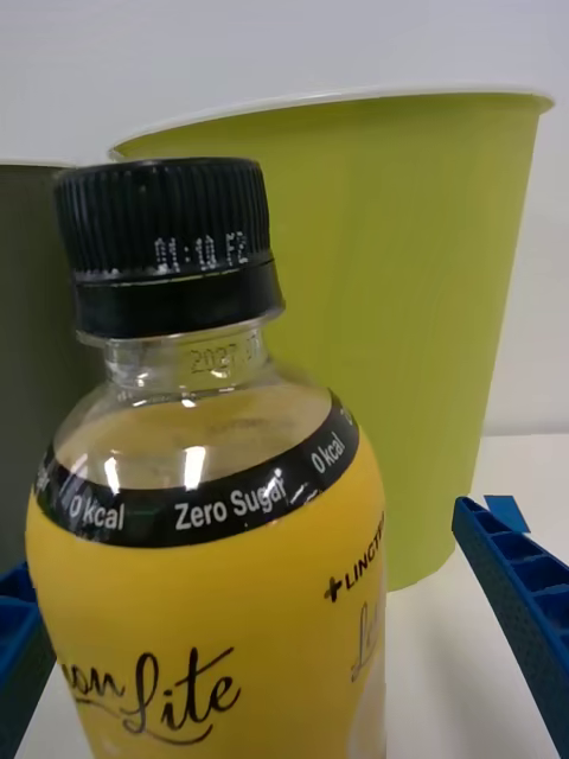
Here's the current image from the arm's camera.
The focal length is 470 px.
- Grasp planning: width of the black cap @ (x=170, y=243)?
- 2.8 centimetres.
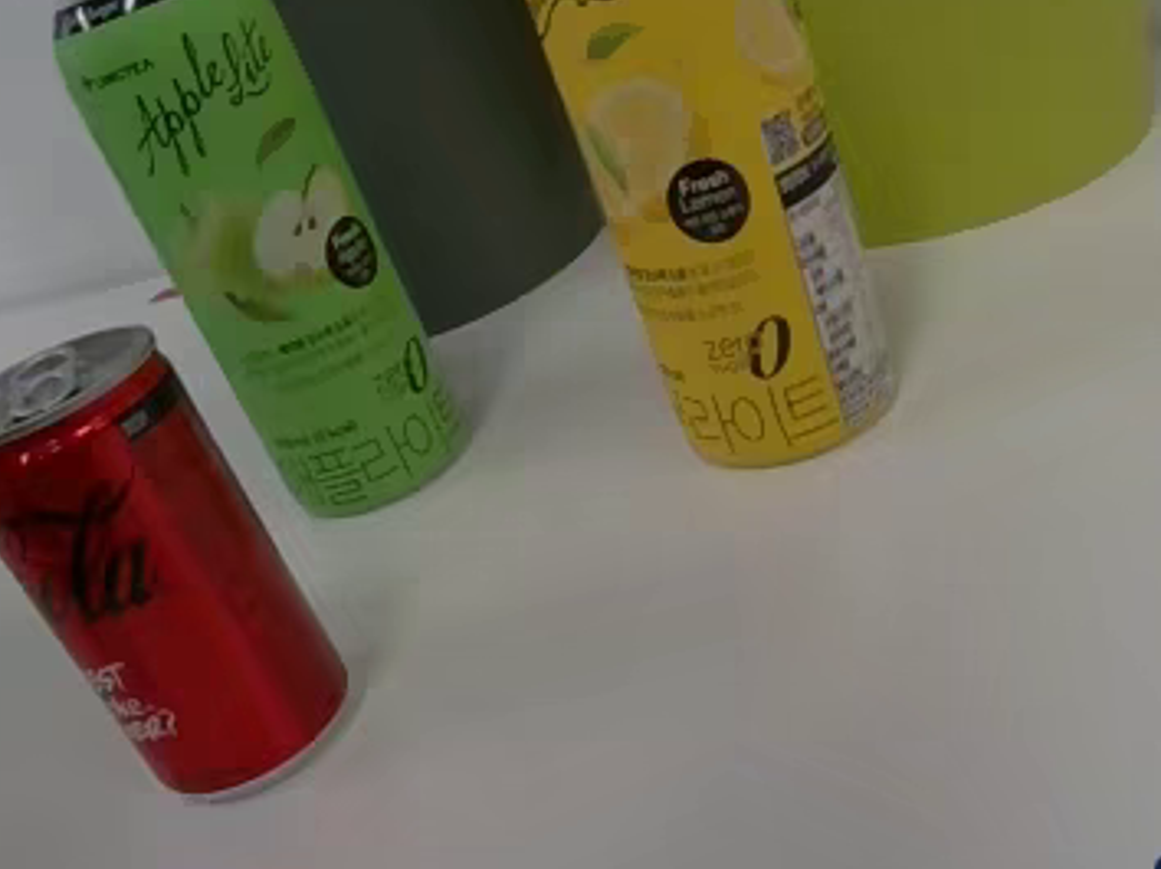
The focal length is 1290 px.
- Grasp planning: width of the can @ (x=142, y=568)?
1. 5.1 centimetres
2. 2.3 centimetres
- 1
